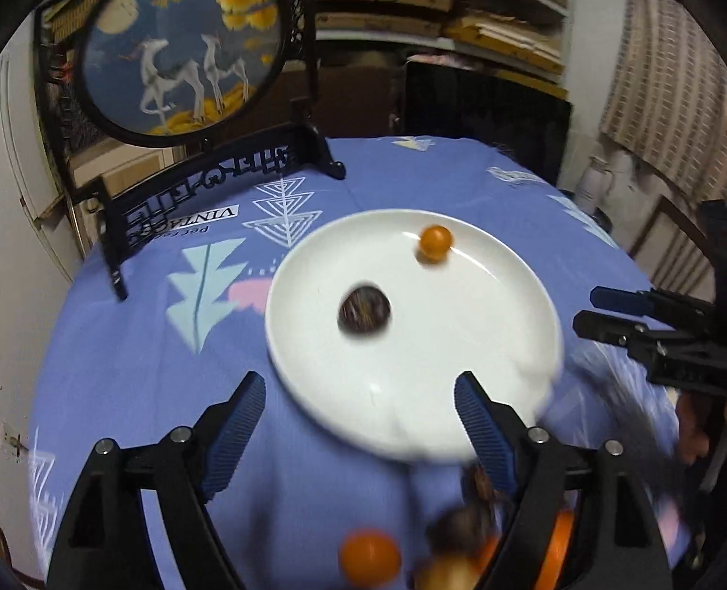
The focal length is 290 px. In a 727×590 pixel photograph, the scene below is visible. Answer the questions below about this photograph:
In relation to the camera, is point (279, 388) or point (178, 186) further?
point (178, 186)

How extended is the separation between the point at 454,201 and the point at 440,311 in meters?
0.229

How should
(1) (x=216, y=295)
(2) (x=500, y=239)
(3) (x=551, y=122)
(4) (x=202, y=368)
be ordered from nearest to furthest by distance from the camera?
(4) (x=202, y=368), (1) (x=216, y=295), (2) (x=500, y=239), (3) (x=551, y=122)

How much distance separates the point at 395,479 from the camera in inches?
6.65

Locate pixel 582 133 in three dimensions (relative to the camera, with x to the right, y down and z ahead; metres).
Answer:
(1.180, -0.875, 1.057)

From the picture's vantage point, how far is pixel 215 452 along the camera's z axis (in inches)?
2.63

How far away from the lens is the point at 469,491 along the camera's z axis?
154 millimetres

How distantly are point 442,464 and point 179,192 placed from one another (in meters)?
0.437

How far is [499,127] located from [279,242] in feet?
4.167

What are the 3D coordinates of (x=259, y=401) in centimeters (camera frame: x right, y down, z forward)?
(-4.1, 4.2, 10.6)

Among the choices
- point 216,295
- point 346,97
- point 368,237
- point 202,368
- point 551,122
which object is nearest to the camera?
point 202,368

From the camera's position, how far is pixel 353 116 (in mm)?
1026

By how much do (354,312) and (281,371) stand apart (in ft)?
0.247

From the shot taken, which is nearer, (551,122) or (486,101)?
(486,101)

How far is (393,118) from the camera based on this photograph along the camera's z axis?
1065mm

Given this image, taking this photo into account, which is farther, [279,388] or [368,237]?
[368,237]

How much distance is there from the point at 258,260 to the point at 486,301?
9.65 inches

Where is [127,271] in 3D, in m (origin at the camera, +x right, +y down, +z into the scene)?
(-0.313, -0.033, 0.294)

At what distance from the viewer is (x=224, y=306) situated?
0.263 meters

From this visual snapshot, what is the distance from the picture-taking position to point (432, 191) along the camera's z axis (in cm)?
43.3

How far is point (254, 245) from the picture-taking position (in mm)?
328

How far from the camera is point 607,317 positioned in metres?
0.135

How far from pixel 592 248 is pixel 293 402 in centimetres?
46.8
